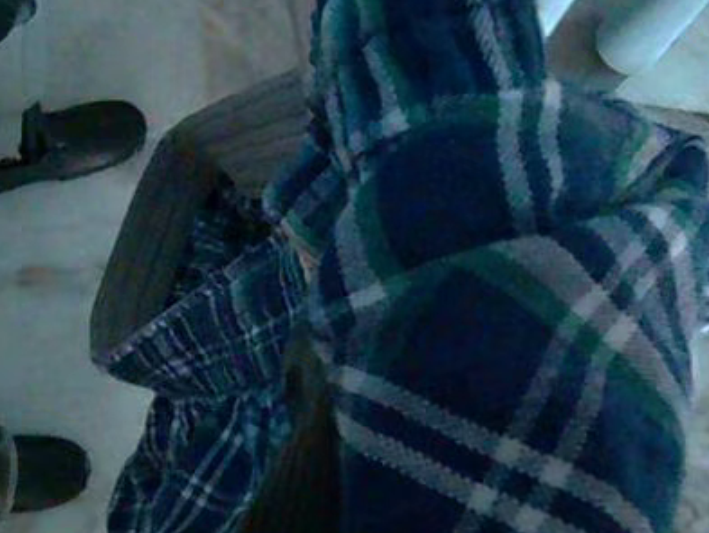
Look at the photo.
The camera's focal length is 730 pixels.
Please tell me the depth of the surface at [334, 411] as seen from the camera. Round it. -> 6 centimeters from the camera.
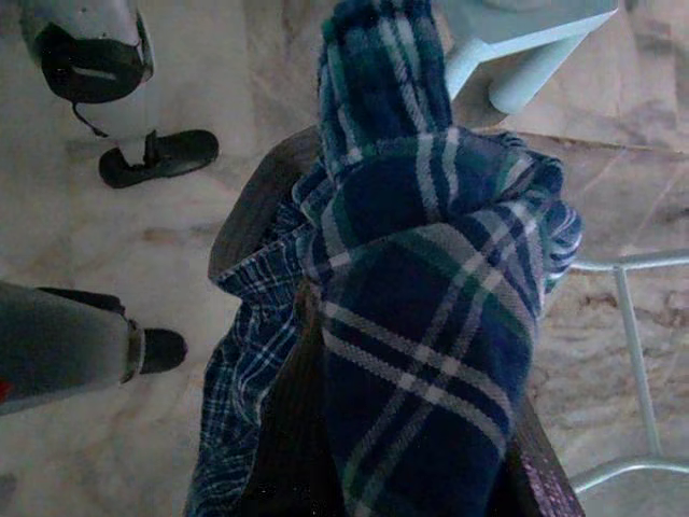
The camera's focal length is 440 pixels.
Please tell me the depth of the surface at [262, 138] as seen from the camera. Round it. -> 75 centimeters from the camera.
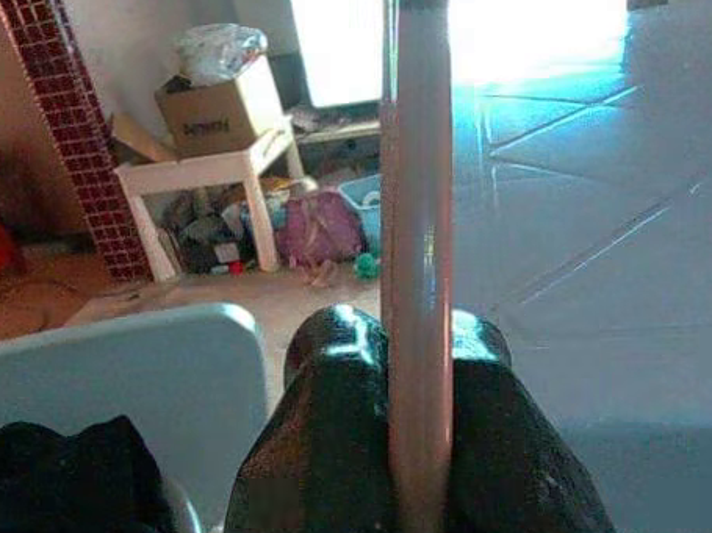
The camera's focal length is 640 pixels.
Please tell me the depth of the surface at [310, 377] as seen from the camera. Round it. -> 7 centimeters from the camera.
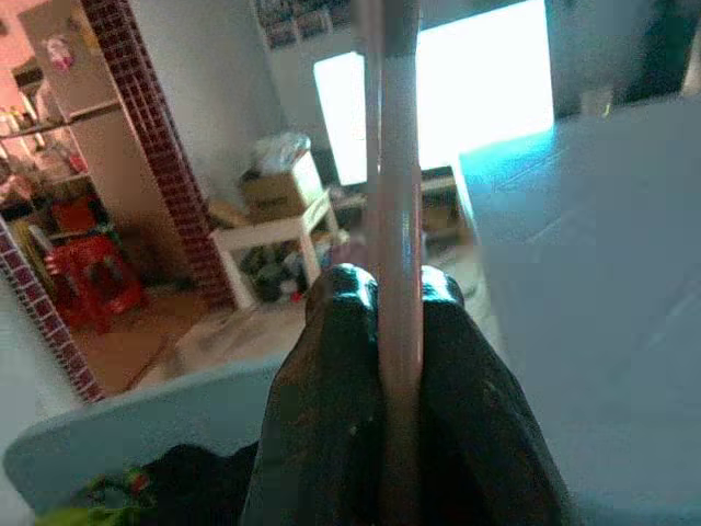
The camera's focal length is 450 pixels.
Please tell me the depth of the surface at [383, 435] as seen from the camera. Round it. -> 6 centimeters from the camera.
